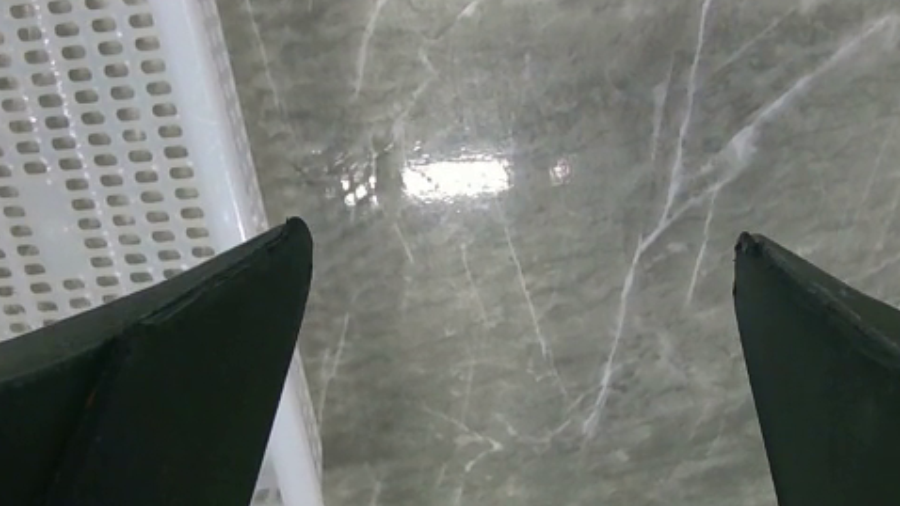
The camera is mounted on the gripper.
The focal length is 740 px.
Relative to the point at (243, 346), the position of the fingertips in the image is higher.
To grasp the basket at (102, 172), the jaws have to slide left.
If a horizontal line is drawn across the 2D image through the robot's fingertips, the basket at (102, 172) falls above it.
